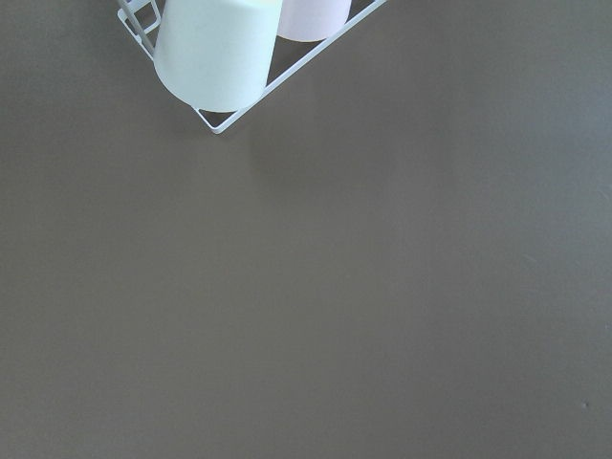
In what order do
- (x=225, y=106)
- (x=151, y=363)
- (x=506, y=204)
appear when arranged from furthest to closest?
1. (x=506, y=204)
2. (x=151, y=363)
3. (x=225, y=106)

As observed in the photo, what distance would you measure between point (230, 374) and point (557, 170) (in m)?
0.334

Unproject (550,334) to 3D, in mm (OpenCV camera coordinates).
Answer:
(211, 88, 385)

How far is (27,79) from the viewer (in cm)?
37.0

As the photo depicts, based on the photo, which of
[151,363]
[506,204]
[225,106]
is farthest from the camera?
[506,204]

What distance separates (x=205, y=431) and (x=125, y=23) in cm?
34.7

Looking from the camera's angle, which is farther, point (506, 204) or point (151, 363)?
point (506, 204)

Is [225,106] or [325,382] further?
[325,382]

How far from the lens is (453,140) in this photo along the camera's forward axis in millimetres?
391

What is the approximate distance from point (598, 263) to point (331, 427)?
27.3 cm

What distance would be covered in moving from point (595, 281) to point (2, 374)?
503 millimetres

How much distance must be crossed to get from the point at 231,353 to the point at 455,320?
191 mm

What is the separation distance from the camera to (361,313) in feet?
1.232

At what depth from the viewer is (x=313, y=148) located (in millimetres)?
382

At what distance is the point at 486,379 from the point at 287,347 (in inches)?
6.76

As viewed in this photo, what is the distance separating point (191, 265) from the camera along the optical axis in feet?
1.209

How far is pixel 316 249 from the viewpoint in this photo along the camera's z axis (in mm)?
376

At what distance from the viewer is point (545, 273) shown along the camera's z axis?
388 mm

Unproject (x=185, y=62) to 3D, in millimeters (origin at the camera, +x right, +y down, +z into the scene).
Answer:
(-75, -104, 274)

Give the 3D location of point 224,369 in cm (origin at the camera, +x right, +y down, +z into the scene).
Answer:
(-6.7, 11.3, 36.5)

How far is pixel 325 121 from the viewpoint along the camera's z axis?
384 mm

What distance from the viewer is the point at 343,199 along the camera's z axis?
38.1 centimetres

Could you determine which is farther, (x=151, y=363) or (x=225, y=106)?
(x=151, y=363)
